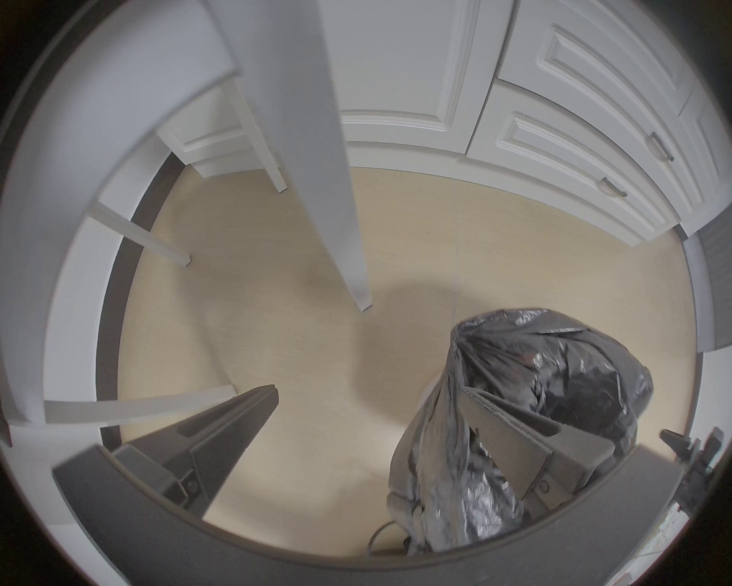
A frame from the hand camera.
pixel [431, 140] distance from viewpoint:
328 mm
pixel [482, 140] distance from viewpoint:
293 mm
pixel [245, 316] distance from viewpoint:
375 mm
pixel [238, 290] distance from viewpoint:
390 mm
pixel [421, 319] distance from viewpoint:
353 mm
pixel [363, 156] distance from viewpoint:
409 mm
range to pixel [456, 309]:
353 mm
